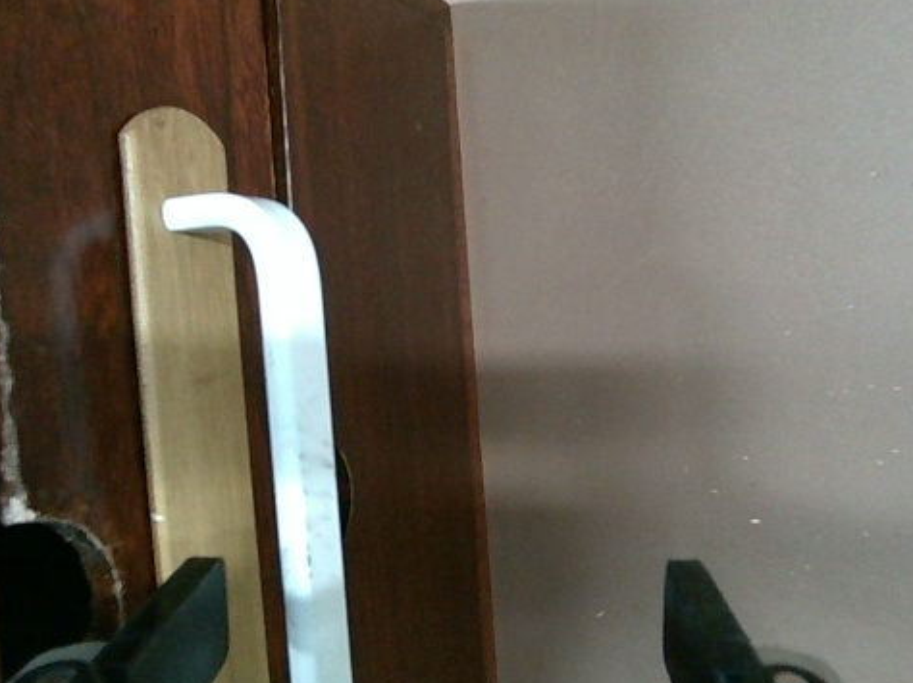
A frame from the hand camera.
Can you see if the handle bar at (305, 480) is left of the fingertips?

yes

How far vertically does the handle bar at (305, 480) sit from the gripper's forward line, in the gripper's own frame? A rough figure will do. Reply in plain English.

Estimate: 1 inch up.

